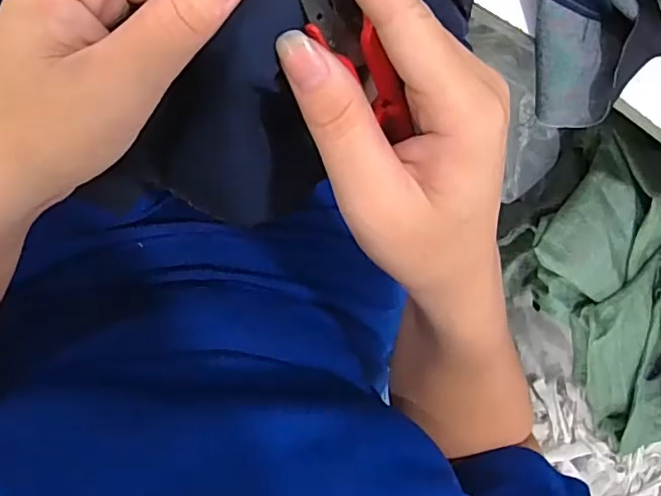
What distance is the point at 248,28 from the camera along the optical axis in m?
0.181

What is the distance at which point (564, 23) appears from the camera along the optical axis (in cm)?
43.1

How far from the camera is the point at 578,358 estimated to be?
1000 mm

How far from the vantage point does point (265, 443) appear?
243 millimetres

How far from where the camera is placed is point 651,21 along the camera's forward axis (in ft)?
1.402

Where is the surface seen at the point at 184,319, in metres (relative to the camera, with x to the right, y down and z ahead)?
(-0.080, 0.040, 0.336)

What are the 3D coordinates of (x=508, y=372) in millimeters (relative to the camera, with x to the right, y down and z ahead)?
(102, 66, 328)

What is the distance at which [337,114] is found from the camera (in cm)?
19.1

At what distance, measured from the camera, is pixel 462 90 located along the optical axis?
0.614 feet

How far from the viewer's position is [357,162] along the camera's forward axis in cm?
19.5

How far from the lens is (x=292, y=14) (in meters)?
0.181
